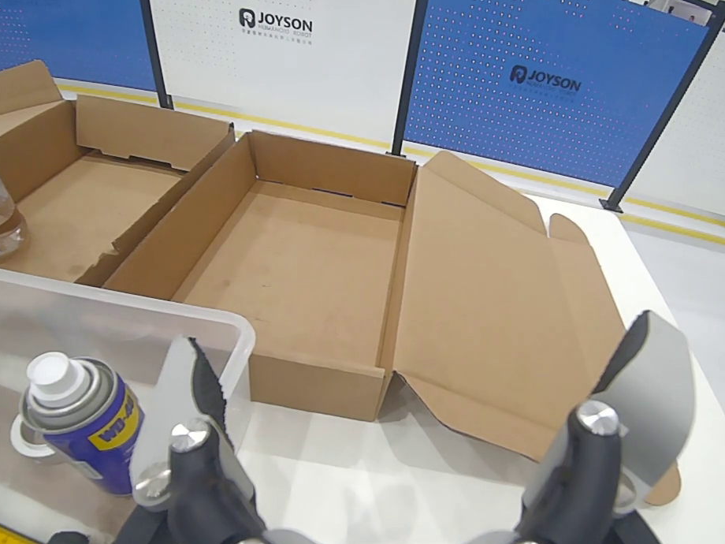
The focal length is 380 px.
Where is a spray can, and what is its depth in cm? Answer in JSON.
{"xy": [87, 421], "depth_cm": 17.2}
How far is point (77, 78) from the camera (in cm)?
224.1
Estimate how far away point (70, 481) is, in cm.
23.2
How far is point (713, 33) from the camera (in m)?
1.73
